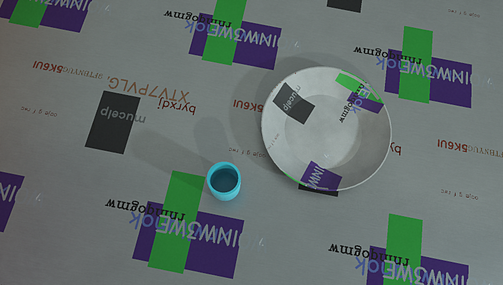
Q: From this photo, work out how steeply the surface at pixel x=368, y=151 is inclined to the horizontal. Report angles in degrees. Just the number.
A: 29
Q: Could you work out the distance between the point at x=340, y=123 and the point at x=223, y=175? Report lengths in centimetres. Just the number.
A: 18
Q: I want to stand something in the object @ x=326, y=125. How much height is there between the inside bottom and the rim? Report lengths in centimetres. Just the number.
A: 2
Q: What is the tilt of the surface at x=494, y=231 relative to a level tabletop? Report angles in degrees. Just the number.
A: 0
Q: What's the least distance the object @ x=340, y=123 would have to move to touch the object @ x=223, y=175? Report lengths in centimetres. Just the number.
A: 5
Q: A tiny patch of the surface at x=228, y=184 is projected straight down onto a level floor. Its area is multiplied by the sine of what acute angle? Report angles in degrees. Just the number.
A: 90
